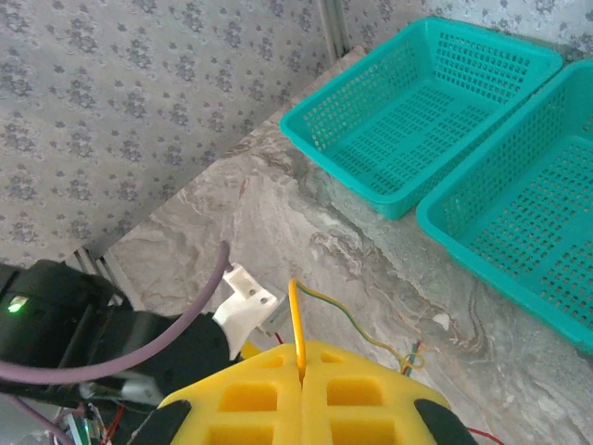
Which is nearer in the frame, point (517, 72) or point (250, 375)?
point (250, 375)

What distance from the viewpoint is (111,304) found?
0.257m

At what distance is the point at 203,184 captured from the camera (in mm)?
717

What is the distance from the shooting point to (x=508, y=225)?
489mm

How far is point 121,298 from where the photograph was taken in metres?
0.261

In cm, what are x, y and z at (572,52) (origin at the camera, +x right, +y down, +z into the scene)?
(39.5, -24.5, 51.6)

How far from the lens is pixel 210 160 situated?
815 mm

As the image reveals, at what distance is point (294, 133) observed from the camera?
56.0 centimetres

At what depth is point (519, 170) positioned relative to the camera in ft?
1.674

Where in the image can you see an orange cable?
[295,315]

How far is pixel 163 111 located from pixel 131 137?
0.255 feet

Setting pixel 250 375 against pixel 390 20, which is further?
pixel 390 20

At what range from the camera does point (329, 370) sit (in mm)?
75

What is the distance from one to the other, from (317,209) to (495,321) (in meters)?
0.302

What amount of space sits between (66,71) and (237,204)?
0.336m

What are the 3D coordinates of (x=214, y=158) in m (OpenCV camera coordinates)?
(-0.188, -0.147, 0.817)

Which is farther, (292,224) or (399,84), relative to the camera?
(399,84)

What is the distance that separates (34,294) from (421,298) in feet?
1.356
